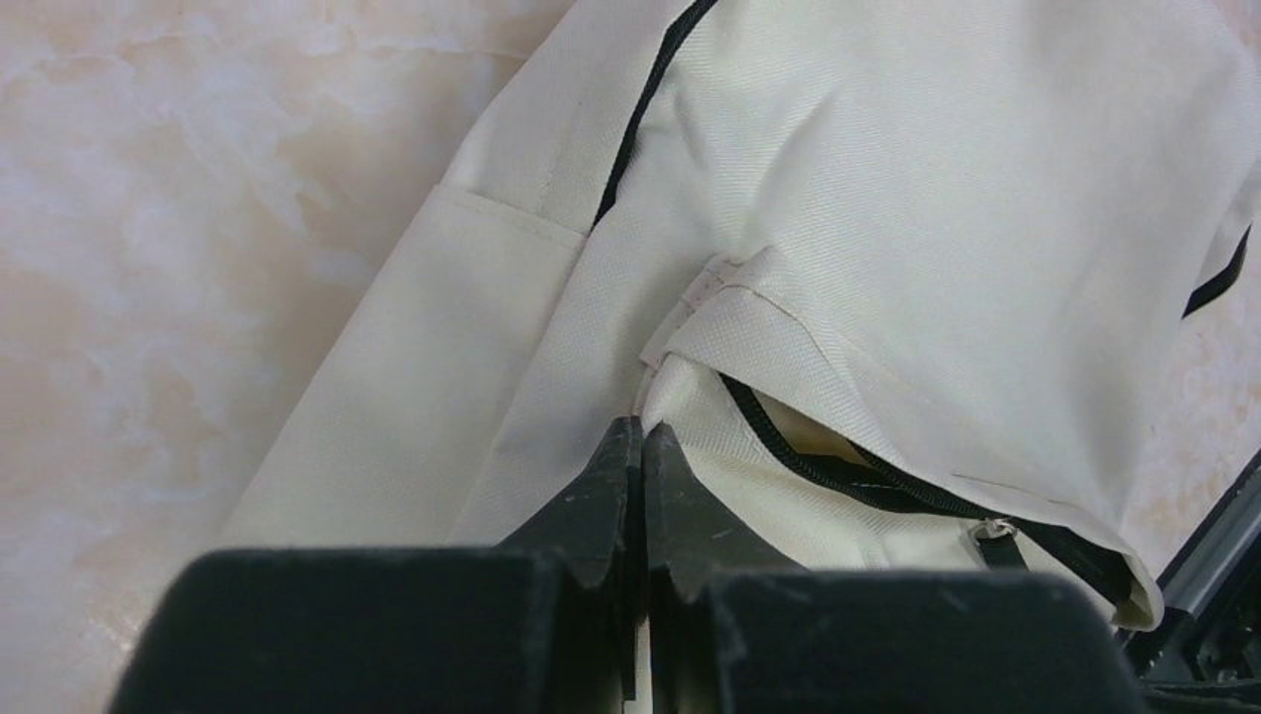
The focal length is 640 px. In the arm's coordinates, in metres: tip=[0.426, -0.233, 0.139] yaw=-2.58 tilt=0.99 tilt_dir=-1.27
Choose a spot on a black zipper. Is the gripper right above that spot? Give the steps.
Black zipper: pixel (882, 487)
Where the gripper would land: (532, 424)
Gap right in the picture: about 0.079 m
Gap up in the picture: about -0.015 m
Picture right, in the arm's axes = (cos(yaw), sin(yaw)) = (cos(-2.58), sin(-2.58)) = (-0.846, -0.533)
Picture up, in the arm's axes = (-sin(yaw), cos(yaw)) = (0.533, -0.846)
Move = gap right * picture right + gap up * picture up = 0.079 * (-0.846, -0.533) + (-0.015) * (0.533, -0.846) = (-0.075, -0.029) m
Goal = tip + move = (0.426, -0.233) + (-0.075, -0.029) = (0.351, -0.262) m
Distance to move = sqrt((-0.075)^2 + (-0.029)^2) = 0.080 m
Lined up (within 0.02 m)? 0.080 >= 0.02, so no
